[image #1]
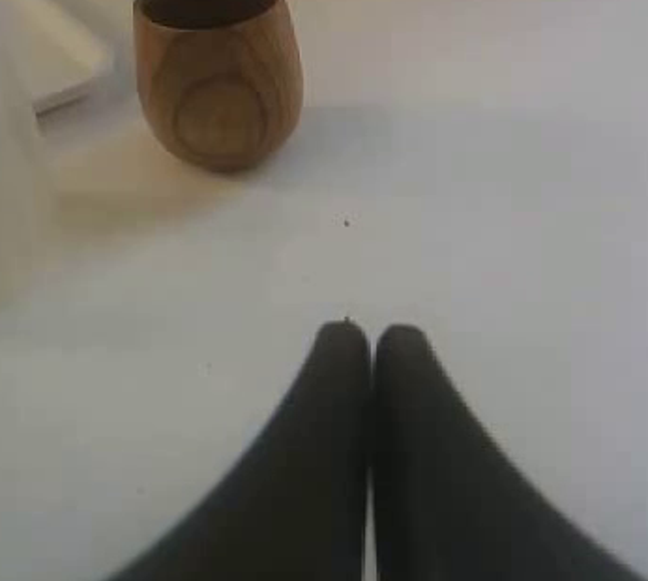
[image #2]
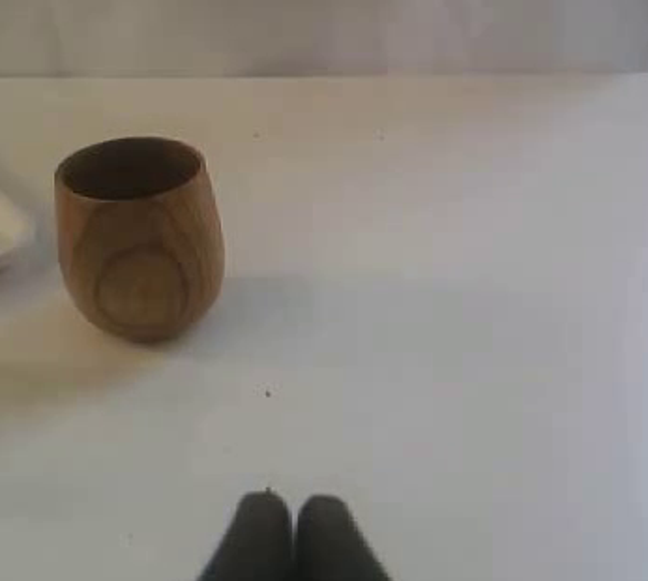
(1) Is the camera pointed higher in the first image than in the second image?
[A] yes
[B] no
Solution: B
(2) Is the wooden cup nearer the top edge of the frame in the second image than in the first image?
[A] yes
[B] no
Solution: B
